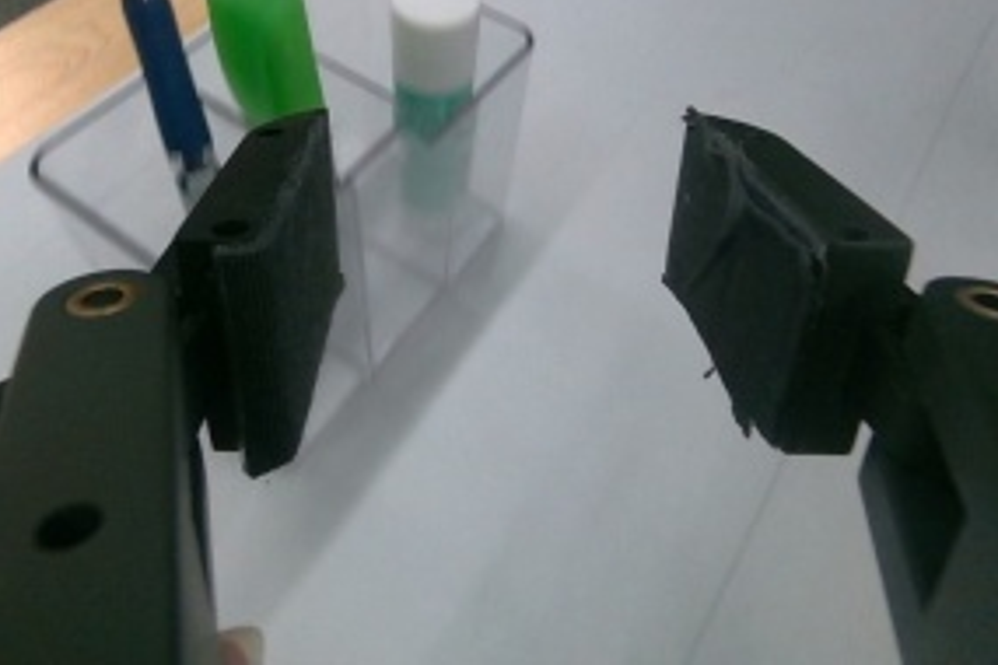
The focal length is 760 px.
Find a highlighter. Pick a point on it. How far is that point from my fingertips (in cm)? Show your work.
Where the fingertips would meet: at (488, 212), depth ≈ 10.8 cm
Highlighter: at (257, 5), depth ≈ 16.4 cm
Ahead = object depth - fingertip depth = 16.4 - 10.8 = 5.6 cm
Right of the fingertips ≈ -4.7 cm
Down from the fingertips ≈ -4.7 cm
Straight-line distance = sqrt(ahead^2 + right^2 + down^2) = sqrt(5.6^2 + (-4.7)^2 + (-4.7)^2) = 8.7 cm
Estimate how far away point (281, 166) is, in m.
0.098
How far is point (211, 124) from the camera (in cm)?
19.1
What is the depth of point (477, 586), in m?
0.213
